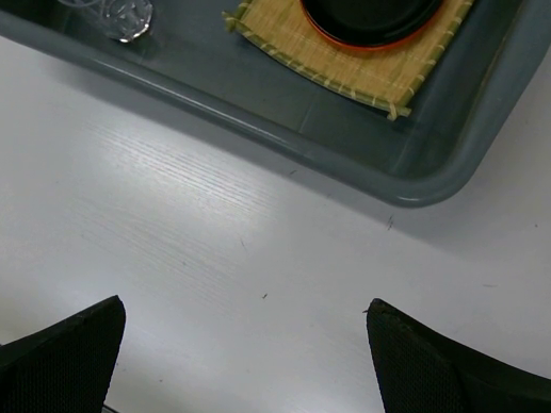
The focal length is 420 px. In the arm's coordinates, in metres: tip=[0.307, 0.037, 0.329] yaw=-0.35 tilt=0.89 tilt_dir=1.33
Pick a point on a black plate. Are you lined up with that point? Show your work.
Black plate: pixel (363, 23)
Where the gripper would land if lowered straight down: (298, 273)
Offset right in the image ~ 0.069 m
Offset up in the image ~ 0.255 m
Image right, in the arm's axes = (cos(yaw), sin(yaw)) = (cos(-0.35), sin(-0.35)) = (0.939, -0.343)
Image up, in the arm's axes = (-sin(yaw), cos(yaw)) = (0.343, 0.939)
Move = offset right * image right + offset up * image up = 0.069 * (0.939, -0.343) + 0.255 * (0.343, 0.939) = (0.152, 0.216) m
Goal = tip + move = (0.307, 0.037) + (0.152, 0.216) = (0.459, 0.253) m
Distance to move = sqrt(0.152**2 + 0.216**2) = 0.264 m
Lined up (within 0.02 m)? 0.264 >= 0.02, so no
